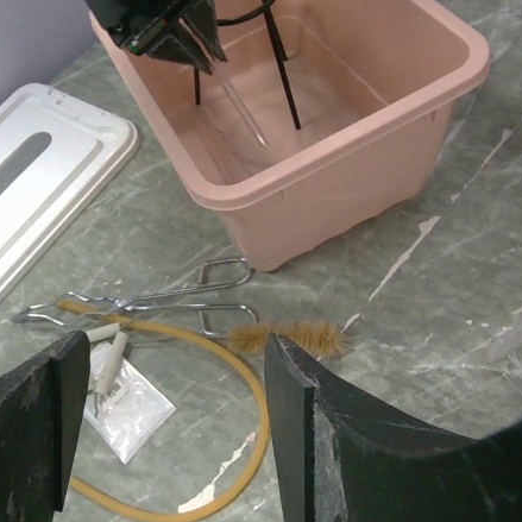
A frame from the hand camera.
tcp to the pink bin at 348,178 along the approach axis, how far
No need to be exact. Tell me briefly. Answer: Looks like 208 millimetres.
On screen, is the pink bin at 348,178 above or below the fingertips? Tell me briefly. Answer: The pink bin at 348,178 appears above the fingertips in the photo.
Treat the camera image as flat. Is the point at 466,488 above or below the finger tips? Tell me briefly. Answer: In the camera image, the point at 466,488 is below the finger tips.
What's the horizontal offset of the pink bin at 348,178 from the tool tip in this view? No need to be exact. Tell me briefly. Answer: My estimate is 113 millimetres to the right.
